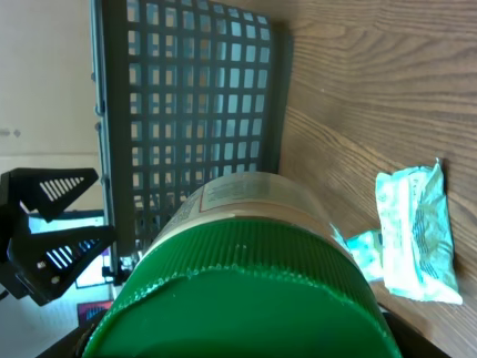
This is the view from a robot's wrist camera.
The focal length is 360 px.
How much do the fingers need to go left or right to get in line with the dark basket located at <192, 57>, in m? left 0.078 meters
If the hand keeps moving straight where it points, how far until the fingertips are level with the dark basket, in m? 0.429 meters
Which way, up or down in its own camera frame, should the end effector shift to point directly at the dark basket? up
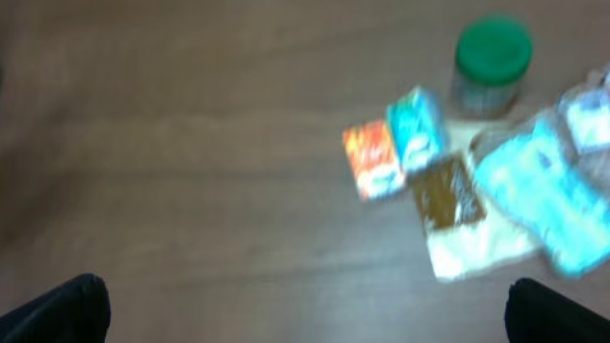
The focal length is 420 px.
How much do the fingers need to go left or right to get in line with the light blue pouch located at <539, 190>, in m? right 0.199 meters
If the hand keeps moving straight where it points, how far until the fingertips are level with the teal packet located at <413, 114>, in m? 0.324 meters
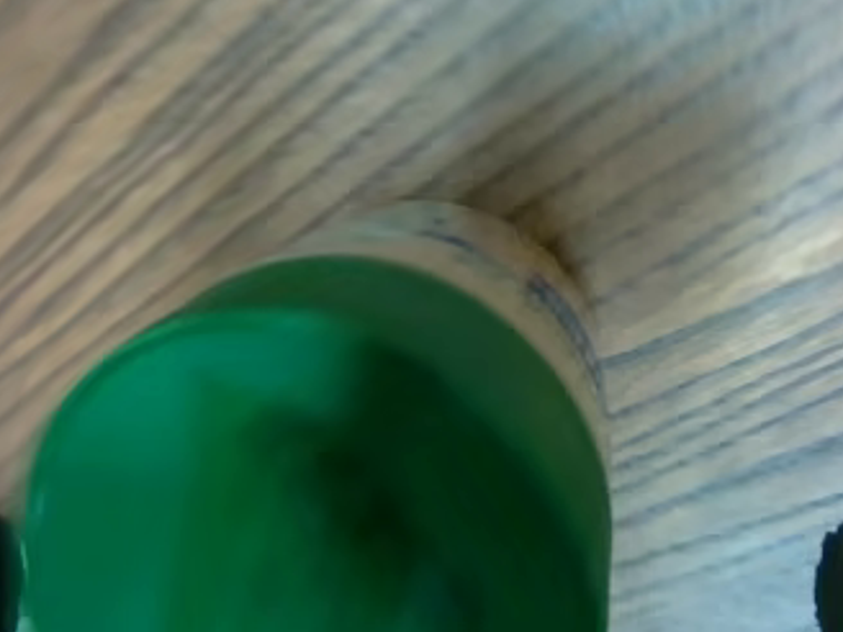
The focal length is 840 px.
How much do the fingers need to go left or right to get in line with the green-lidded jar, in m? left 0.011 meters
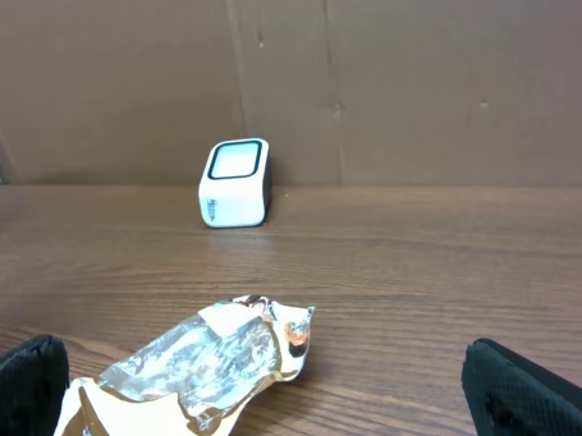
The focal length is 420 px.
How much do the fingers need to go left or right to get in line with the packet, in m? left 0.065 meters
